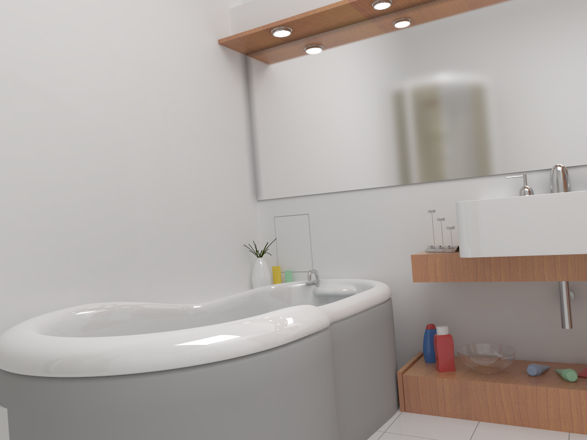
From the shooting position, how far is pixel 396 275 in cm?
266

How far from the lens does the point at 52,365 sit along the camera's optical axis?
3.86ft

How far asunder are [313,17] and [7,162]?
1.61 meters

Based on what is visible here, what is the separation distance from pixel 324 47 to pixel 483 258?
146cm

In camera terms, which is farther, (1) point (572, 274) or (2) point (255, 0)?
(2) point (255, 0)

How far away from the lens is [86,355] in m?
1.16

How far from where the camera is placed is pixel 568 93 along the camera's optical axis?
7.30 ft

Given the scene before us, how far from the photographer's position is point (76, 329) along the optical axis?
177 centimetres

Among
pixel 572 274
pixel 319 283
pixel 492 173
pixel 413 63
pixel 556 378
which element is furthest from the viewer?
pixel 319 283

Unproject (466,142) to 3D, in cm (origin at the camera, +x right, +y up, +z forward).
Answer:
(83, 37, 245)

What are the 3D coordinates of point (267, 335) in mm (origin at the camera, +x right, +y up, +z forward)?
(-66, -292, 1284)

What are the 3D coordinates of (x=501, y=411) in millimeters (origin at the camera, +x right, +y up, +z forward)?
(854, -786, 2084)

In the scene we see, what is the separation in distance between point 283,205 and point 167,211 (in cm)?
79

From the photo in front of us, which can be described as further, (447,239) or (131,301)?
(447,239)

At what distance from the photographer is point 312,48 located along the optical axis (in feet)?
9.36

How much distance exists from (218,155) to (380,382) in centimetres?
144

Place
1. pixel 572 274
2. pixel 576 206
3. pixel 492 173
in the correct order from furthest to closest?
1. pixel 492 173
2. pixel 572 274
3. pixel 576 206

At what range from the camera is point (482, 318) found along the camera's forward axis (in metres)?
2.45

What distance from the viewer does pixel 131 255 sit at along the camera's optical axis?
7.26 ft

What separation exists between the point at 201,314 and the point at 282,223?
3.15 ft

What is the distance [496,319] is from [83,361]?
6.31 feet

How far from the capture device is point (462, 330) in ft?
8.21
